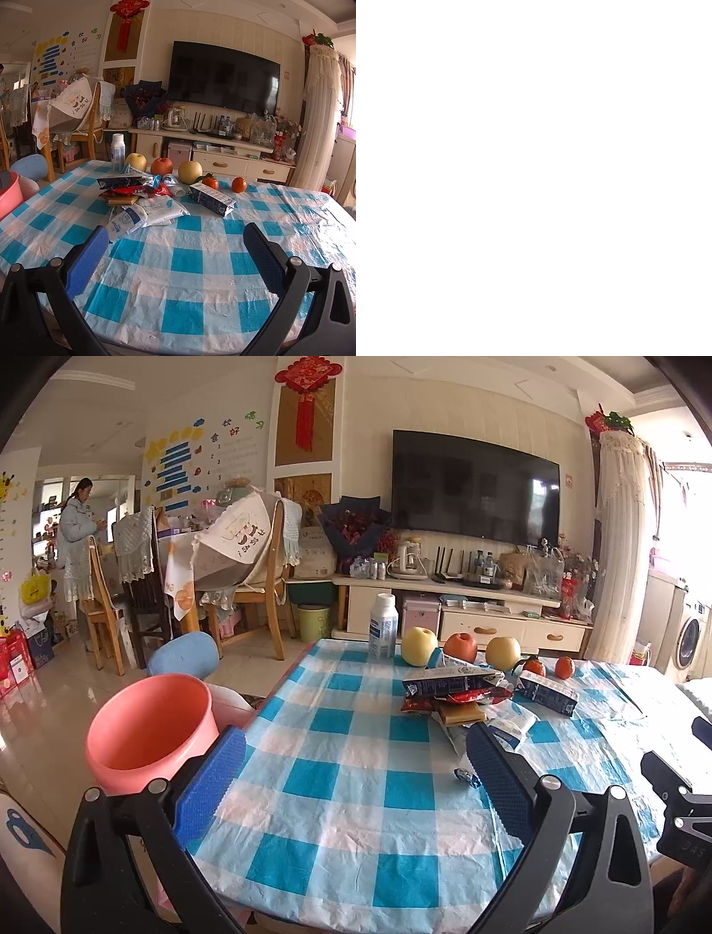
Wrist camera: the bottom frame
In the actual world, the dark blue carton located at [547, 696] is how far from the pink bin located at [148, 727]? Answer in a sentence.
The dark blue carton located at [547, 696] and the pink bin located at [148, 727] sit about 69.6 cm from each other.
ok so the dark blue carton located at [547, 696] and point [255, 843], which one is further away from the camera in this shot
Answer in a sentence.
Seen from the camera, of the dark blue carton located at [547, 696] and point [255, 843] the further one is the dark blue carton located at [547, 696].
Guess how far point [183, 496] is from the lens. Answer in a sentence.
Measured from the camera, point [183, 496] is 169.5 cm away.
